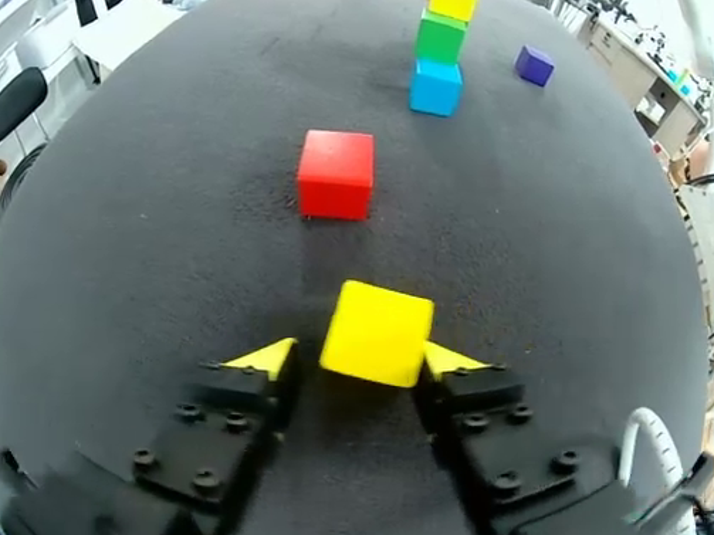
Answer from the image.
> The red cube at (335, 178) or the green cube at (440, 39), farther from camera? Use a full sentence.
As for the red cube at (335, 178) and the green cube at (440, 39), the farther away is the green cube.
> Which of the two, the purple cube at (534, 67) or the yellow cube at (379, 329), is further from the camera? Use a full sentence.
Given the purple cube at (534, 67) and the yellow cube at (379, 329), the farther one from the lens is the purple cube.
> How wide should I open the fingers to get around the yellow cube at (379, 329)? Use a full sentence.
The yellow cube at (379, 329) measures 3.1 centimeters across.
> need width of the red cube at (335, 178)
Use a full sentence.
In reality, the red cube at (335, 178) is 3.1 centimeters wide.
